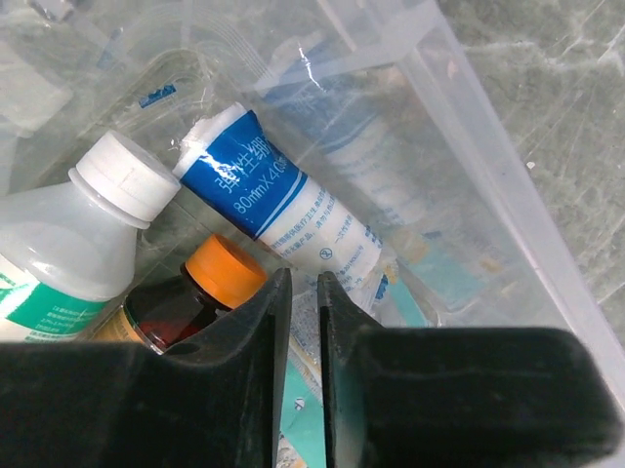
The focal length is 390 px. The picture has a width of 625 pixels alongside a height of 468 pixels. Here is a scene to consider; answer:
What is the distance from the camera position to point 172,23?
14.0 cm

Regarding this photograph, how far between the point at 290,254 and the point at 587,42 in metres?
0.201

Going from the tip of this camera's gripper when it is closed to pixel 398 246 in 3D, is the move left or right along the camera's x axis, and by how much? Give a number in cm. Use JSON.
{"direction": "right", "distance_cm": 4.5}

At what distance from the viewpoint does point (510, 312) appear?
0.813 feet

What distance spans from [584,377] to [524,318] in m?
0.256

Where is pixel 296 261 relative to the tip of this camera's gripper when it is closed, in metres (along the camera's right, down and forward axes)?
(-0.006, -0.005, -0.001)

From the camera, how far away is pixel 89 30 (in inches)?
5.23

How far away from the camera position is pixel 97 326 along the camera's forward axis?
0.137 meters

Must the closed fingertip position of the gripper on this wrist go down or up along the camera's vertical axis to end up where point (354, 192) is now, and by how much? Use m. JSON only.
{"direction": "up", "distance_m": 0.035}

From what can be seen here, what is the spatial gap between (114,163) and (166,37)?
5.8 centimetres

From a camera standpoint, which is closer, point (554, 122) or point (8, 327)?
point (8, 327)

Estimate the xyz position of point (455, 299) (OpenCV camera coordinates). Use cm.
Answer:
(8.1, 4.1, 22.8)

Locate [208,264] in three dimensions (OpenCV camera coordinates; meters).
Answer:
(-0.040, 0.012, 0.138)

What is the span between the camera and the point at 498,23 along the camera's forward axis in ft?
0.607

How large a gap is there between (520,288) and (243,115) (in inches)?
8.08

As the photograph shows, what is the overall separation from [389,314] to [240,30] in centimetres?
15.4

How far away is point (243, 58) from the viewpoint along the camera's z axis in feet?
0.497

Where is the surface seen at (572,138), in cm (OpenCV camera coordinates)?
(14.8, -5.4, 22.3)

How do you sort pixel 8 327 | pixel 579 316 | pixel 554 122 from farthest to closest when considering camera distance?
pixel 579 316, pixel 554 122, pixel 8 327

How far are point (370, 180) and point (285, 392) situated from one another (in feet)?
0.336

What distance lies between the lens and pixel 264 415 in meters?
0.084

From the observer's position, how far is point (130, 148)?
11.9 cm

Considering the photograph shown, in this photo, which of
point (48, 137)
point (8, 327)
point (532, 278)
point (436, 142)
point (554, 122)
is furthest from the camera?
point (532, 278)

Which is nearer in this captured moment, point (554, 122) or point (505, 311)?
point (554, 122)

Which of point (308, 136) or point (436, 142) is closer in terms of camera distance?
point (308, 136)

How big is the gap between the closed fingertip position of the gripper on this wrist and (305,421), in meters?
0.061

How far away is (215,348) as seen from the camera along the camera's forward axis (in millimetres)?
73
